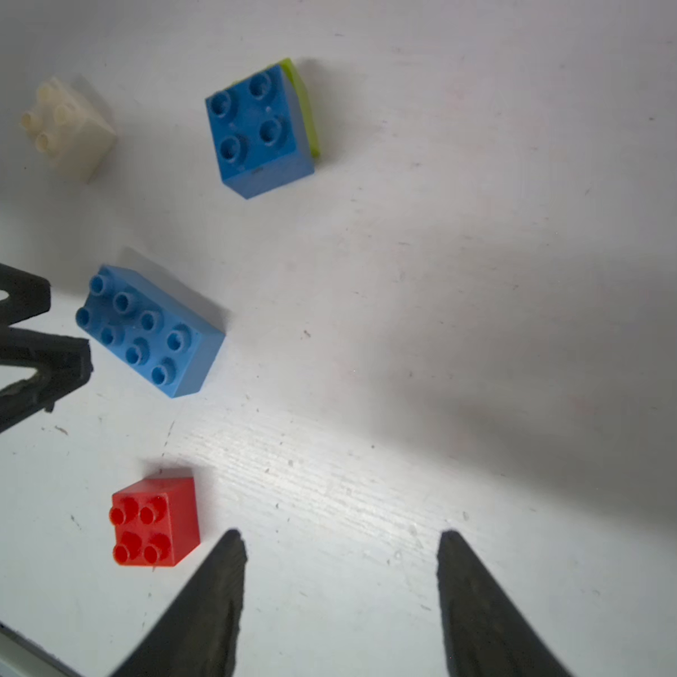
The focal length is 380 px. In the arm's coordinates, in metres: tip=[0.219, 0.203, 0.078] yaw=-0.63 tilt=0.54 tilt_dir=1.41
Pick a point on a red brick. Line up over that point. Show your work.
Red brick: at (153, 523)
Where the gripper would land: (378, 464)
Gap right in the image ≈ -0.096 m
Gap up in the image ≈ -0.026 m
Image right, in the arm's axes = (cos(yaw), sin(yaw)) = (cos(-0.63), sin(-0.63)) = (0.808, -0.589)
Image up, in the arm's axes = (-sin(yaw), cos(yaw)) = (0.589, 0.808)
Move = gap right × image right + gap up × image up = -0.096 × (0.808, -0.589) + (-0.026) × (0.589, 0.808) = (-0.093, 0.036) m
New position = tip + move = (0.219, 0.203) + (-0.093, 0.036) = (0.126, 0.239) m
Length of the move = √((-0.093)² + 0.036²) = 0.100 m
Lined up already (within 0.02 m)? 0.100 ≥ 0.02, so no
